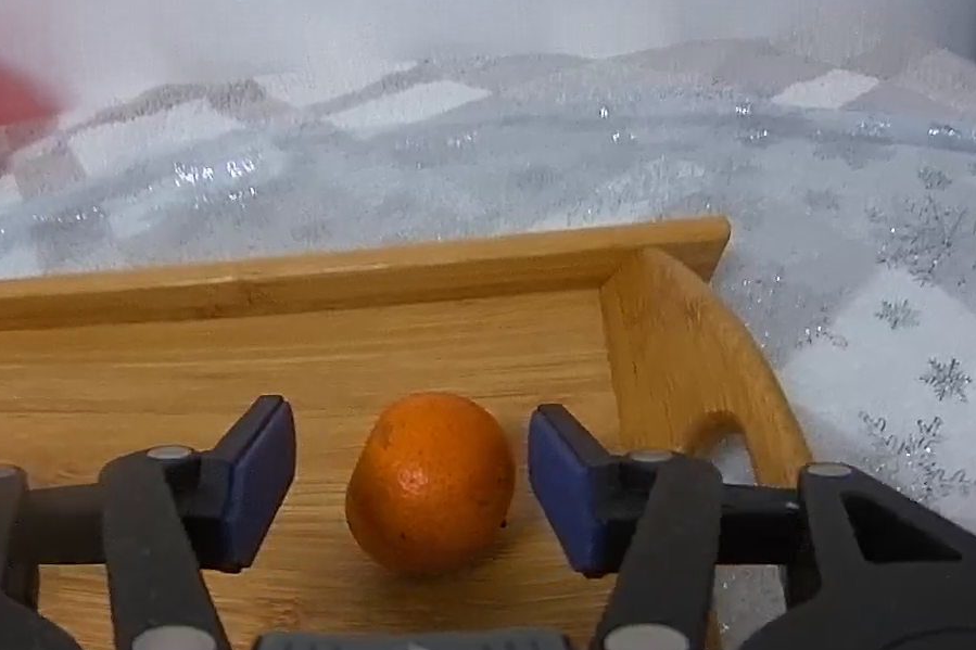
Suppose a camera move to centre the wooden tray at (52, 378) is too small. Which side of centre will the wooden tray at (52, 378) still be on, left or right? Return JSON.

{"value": "left"}

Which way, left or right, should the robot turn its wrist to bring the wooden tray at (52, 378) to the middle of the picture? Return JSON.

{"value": "left"}

